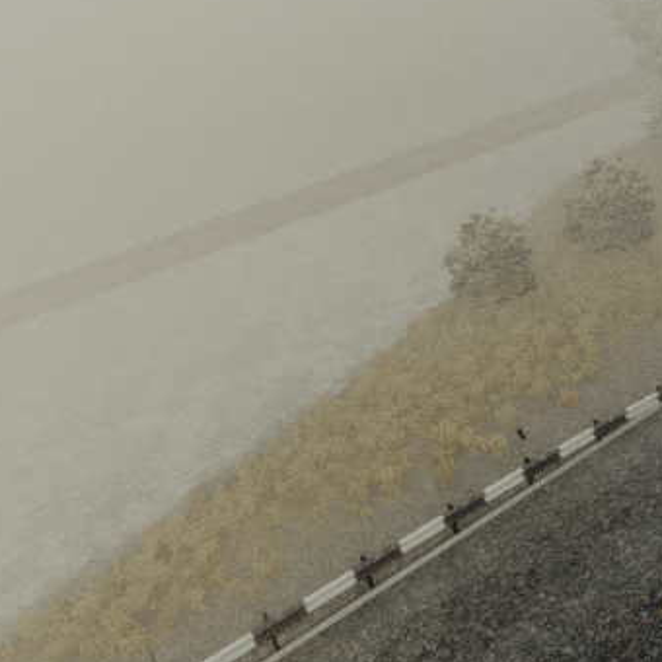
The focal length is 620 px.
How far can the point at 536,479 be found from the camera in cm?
1411

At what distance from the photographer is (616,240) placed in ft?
76.9

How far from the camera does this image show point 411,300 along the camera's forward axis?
24.9m

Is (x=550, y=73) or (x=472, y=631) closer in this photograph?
(x=472, y=631)

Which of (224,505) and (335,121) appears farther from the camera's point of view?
(335,121)

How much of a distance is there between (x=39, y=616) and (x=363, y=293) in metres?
16.3

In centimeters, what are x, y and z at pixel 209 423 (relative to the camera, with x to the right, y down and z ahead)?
(-390, 284, 2120)

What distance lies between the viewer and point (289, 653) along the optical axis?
40.0 ft

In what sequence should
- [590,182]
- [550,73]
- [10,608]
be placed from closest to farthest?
1. [10,608]
2. [590,182]
3. [550,73]

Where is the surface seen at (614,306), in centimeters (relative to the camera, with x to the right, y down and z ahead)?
(889, -83, 1918)

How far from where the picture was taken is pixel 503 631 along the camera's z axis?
439 inches

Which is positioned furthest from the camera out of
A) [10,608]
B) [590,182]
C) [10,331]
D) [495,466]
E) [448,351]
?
[10,331]

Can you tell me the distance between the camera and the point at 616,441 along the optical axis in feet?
46.8

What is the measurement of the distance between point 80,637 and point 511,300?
15254 millimetres

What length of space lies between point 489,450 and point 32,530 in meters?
12.9

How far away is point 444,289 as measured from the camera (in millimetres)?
24880

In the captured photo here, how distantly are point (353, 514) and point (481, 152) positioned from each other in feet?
114

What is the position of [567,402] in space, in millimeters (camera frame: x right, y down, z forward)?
(6018, 1709, 15950)

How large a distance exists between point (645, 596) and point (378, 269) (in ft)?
64.9

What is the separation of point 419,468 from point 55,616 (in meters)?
8.57

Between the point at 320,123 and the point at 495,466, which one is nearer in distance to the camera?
the point at 495,466

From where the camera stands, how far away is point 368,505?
1509cm
